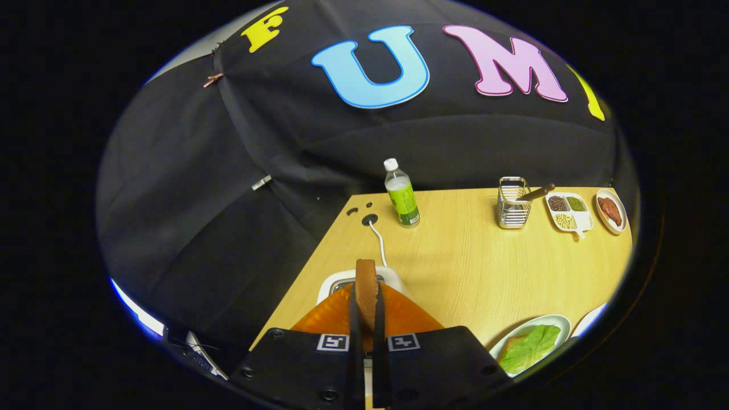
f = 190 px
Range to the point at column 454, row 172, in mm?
Approximately 553 millimetres.
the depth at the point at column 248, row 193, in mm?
Approximately 679 millimetres.
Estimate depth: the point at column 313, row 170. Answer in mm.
Approximately 742 millimetres.
